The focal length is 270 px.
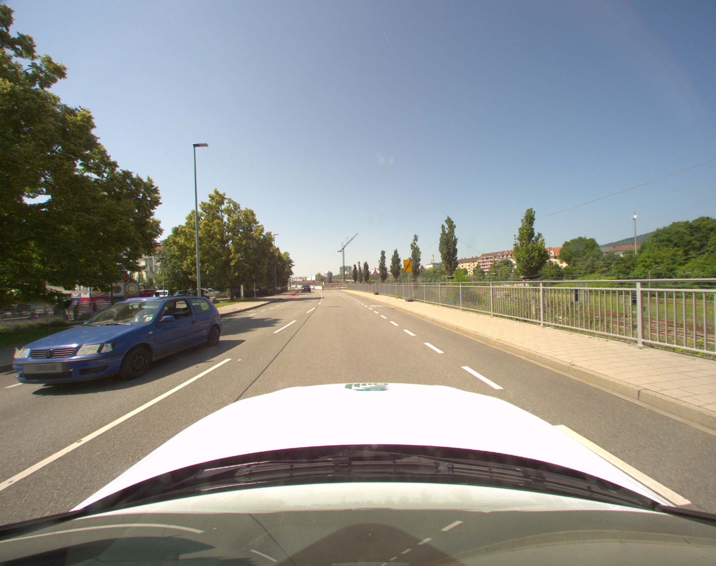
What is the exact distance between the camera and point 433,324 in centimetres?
964

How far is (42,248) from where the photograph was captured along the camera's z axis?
33.5ft

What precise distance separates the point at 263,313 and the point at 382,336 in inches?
406

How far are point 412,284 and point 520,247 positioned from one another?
9.80 metres

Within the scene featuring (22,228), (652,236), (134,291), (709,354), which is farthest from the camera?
(652,236)

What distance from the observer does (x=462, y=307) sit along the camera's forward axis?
12.5 metres

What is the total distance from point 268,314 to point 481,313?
1084cm

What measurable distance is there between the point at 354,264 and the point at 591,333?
59.9m

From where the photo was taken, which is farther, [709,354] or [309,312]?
[309,312]

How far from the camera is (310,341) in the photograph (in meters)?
7.21

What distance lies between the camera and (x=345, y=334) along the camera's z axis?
8.00 metres

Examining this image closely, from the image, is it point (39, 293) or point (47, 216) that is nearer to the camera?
point (47, 216)

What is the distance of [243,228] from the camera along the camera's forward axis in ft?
91.5

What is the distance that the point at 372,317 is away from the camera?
1179 cm

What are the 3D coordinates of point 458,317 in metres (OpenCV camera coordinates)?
(3.59, 1.35, 10.12)

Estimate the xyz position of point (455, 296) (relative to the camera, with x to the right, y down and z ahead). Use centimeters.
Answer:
(455, 75, 1313)

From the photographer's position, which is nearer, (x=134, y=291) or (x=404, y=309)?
(x=404, y=309)

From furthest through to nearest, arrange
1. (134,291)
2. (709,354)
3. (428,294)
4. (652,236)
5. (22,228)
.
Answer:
(652,236) > (134,291) > (428,294) > (22,228) > (709,354)

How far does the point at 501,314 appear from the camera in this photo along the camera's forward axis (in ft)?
32.0

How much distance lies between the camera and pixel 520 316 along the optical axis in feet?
29.9

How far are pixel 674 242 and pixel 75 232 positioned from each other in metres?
112

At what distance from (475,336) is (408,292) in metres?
13.9

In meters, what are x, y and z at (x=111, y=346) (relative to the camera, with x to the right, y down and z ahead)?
(-4.10, 1.04, 4.36)
